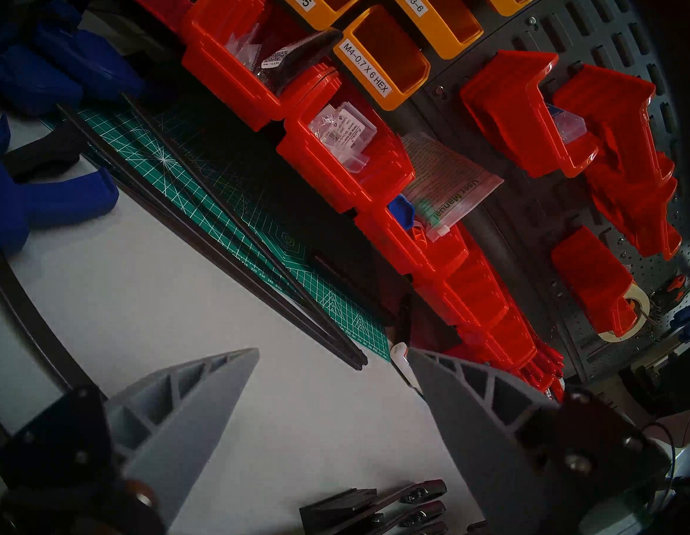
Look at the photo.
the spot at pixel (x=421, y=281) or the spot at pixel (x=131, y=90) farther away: The spot at pixel (x=421, y=281).
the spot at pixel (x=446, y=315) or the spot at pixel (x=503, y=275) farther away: The spot at pixel (x=503, y=275).
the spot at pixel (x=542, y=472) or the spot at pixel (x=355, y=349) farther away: The spot at pixel (x=355, y=349).
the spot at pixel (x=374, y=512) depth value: 17.5 centimetres.
